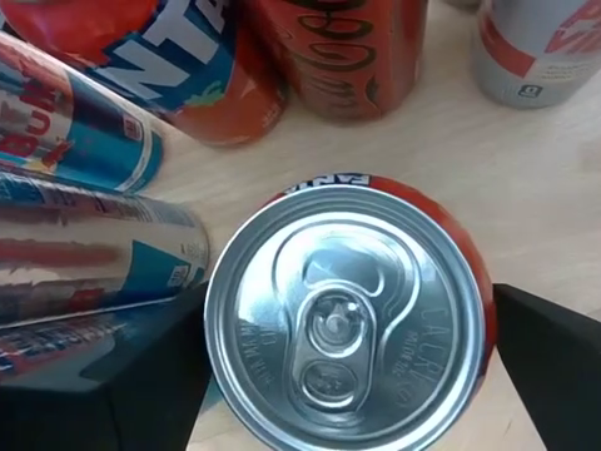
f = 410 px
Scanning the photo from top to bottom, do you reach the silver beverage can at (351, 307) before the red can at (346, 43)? No
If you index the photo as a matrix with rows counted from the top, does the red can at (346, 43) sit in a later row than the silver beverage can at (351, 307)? No
